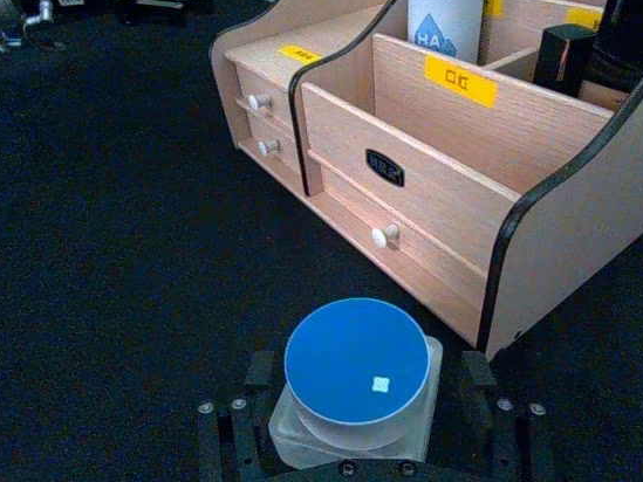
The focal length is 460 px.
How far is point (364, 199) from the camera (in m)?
0.279
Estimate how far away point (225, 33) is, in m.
0.343
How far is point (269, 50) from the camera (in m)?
0.342
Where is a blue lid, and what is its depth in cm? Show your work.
Pixel: (357, 357)
Endpoints: (285, 361), (429, 361)
Size in pixels = 429 - 285 = 144 px
Physical size: about 5.1 cm
Distance from the camera = focal length * physical size / size in pixels = 460 * 5.1 / 144 = 16.3 cm
